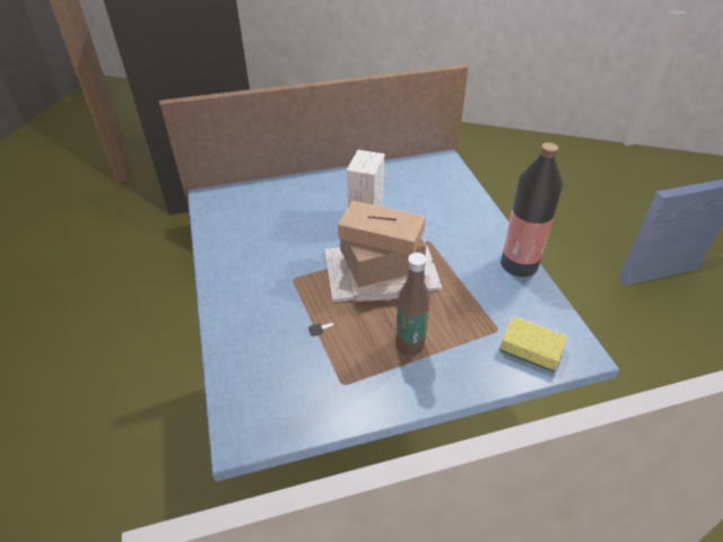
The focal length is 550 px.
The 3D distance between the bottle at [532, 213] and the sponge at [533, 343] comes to 26.7 cm.
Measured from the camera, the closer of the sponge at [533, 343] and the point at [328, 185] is the sponge at [533, 343].
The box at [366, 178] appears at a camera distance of 124.9 cm.
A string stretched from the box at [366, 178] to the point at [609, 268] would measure 174.0 cm.
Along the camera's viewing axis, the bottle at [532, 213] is 113.2 cm out.
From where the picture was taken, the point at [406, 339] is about 106.2 cm away.
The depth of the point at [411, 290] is 98.5 cm.
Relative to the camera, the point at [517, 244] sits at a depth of 119.8 cm.
